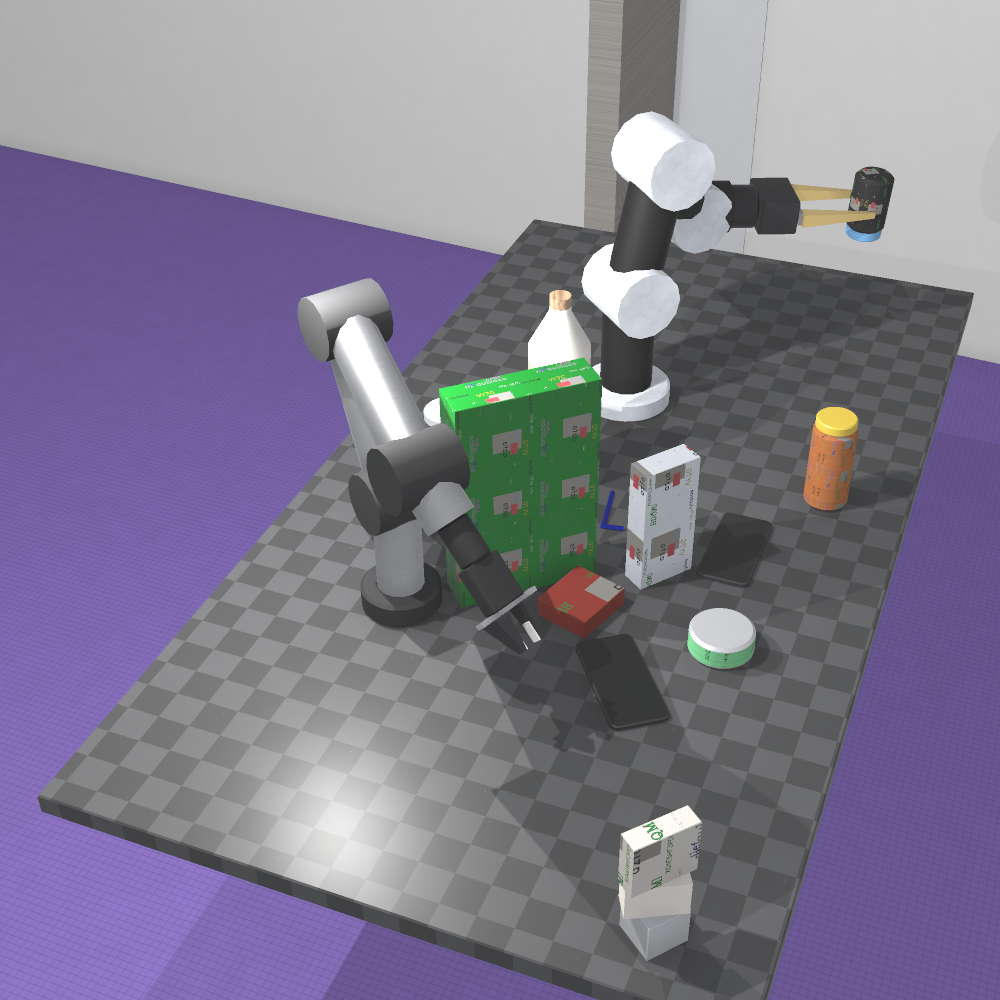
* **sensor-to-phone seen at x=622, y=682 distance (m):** 1.82
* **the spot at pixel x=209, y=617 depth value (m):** 1.94
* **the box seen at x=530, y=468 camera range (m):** 1.85
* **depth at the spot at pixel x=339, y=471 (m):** 2.20
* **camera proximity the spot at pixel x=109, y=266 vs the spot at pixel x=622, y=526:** spot at pixel x=622, y=526
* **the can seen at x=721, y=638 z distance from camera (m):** 1.84
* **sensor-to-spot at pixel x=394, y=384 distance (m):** 1.70
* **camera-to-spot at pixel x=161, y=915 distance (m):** 2.60
